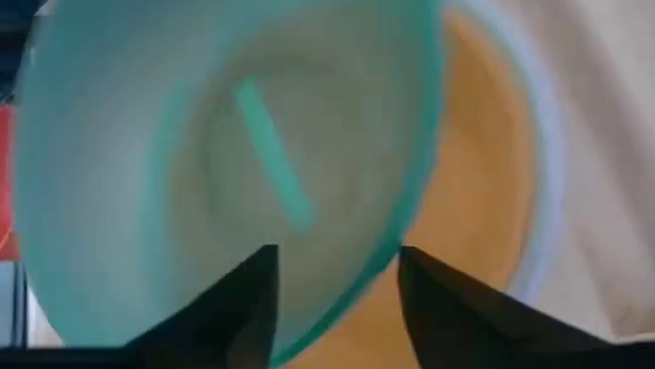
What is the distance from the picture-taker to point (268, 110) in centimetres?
16.6

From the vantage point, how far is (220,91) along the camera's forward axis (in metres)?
0.171

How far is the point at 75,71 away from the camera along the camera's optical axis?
14.8cm

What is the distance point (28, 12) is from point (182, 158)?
320mm

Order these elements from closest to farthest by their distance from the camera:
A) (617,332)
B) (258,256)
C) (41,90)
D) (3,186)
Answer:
(258,256)
(41,90)
(617,332)
(3,186)

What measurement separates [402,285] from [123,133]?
130 mm

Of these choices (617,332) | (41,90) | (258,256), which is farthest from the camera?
(617,332)

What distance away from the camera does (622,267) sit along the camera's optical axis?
0.179 meters

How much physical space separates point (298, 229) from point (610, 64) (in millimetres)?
169

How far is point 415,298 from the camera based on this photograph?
0.092 metres

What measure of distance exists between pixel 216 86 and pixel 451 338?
0.451ft

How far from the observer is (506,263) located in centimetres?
19.5

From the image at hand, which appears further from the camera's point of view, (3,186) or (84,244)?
(3,186)

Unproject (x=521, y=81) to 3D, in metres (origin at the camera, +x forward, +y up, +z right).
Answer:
(0.215, 0.053, 0.101)

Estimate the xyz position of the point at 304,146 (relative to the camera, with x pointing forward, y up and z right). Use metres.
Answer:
(0.160, 0.015, -0.010)

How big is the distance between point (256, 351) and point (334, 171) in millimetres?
90

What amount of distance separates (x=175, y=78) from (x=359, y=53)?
0.079 m

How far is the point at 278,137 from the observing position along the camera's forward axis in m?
0.164

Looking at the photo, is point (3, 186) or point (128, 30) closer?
point (128, 30)

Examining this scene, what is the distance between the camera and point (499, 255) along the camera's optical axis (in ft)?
0.646

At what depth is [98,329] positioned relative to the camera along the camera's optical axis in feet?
0.420

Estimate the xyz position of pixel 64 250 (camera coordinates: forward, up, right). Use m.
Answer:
(0.138, -0.024, -0.096)

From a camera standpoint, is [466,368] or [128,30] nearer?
[466,368]
